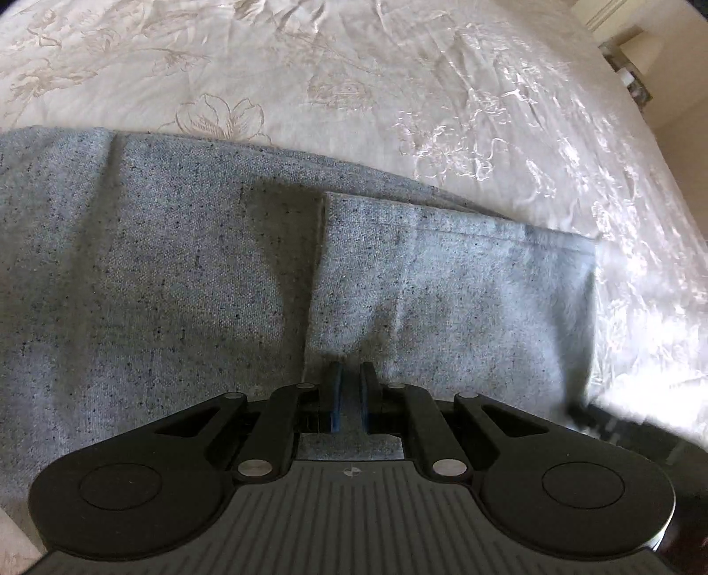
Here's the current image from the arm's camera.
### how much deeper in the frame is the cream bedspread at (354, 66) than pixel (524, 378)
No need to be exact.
about 0.04 m

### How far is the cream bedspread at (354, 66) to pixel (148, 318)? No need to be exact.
about 0.23 m

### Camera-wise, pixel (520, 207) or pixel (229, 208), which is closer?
pixel (229, 208)

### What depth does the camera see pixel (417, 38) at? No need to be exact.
about 0.26 m

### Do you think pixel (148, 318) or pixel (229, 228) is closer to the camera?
pixel (148, 318)

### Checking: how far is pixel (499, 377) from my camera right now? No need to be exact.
about 0.17 m

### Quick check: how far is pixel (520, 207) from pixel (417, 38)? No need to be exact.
about 0.21 m

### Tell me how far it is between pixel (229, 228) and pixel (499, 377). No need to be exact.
about 0.16 m

